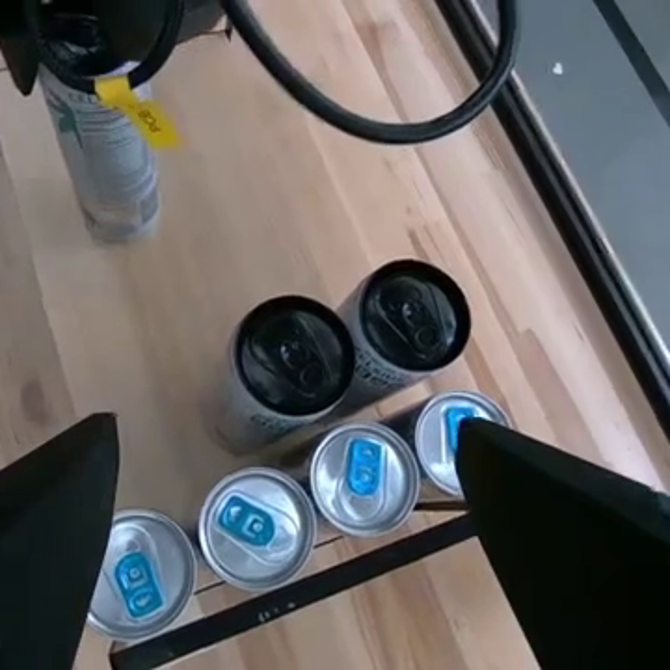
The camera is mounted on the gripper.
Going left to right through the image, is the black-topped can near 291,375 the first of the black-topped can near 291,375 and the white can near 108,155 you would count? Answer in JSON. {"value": "no"}
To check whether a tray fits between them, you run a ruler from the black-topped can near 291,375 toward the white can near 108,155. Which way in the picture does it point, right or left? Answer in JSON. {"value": "left"}
